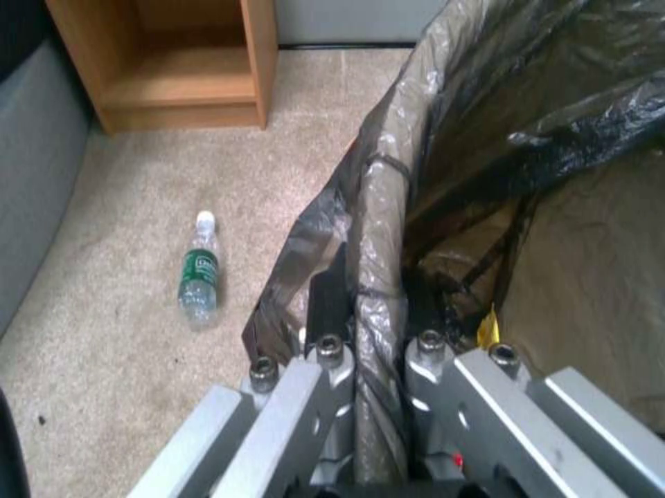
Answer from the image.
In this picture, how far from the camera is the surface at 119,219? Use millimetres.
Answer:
666 mm
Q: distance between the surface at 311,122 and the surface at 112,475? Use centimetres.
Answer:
65.2 cm
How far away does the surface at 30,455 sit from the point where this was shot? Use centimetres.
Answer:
44.0 cm
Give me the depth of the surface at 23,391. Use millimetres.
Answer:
485 mm
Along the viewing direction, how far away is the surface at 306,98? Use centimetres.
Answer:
90.0 cm
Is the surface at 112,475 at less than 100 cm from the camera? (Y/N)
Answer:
Y
